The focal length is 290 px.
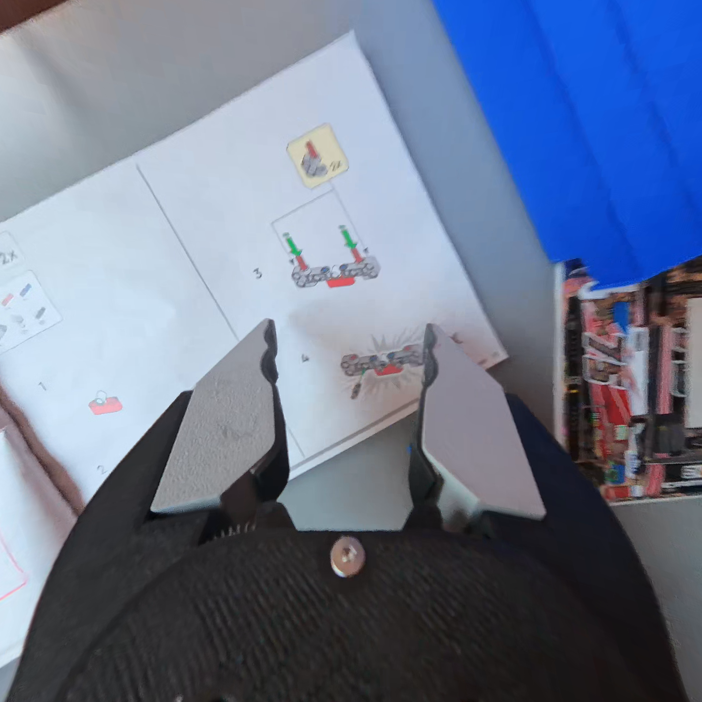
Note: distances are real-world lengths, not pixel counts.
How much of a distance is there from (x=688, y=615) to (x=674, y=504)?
79 millimetres

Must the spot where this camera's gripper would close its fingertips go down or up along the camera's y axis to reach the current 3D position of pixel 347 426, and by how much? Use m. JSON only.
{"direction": "down", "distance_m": 0.059}

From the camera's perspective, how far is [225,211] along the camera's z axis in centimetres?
16.0

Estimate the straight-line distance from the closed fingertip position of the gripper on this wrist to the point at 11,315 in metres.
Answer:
0.177

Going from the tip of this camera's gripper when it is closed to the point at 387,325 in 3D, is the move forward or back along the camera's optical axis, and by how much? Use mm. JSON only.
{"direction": "forward", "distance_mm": 19}

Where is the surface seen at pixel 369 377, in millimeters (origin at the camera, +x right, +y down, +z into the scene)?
(11, 16, 171)

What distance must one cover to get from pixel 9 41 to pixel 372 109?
0.190m

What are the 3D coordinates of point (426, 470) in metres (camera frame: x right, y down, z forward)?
(0.018, 0.028, 0.070)

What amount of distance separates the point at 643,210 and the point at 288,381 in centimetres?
17.3

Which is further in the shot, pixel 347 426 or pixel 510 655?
pixel 347 426

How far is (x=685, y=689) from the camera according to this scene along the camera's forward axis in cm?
19.9

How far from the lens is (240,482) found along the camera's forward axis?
0.065 meters

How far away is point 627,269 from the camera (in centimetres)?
13.1

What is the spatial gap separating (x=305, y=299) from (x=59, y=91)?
167 mm

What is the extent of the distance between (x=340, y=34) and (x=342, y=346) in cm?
17.1

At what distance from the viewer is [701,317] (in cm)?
18.6

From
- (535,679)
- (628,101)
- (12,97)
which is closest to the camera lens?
(535,679)

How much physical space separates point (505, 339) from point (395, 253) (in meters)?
0.085

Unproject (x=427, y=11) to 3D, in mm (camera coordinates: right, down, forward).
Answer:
(43, -189, 164)

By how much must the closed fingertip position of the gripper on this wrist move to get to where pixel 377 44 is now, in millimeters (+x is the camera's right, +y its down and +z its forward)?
(15, -155, 12)

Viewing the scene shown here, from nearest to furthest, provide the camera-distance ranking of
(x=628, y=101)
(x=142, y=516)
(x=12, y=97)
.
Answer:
(x=142, y=516) → (x=628, y=101) → (x=12, y=97)

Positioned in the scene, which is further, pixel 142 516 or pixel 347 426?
pixel 347 426

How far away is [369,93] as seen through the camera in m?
0.161

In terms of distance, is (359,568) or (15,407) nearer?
(359,568)

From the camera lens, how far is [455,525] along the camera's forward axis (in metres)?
0.068

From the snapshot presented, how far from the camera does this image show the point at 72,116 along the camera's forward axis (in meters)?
0.155

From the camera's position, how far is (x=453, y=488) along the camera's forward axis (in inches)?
2.54
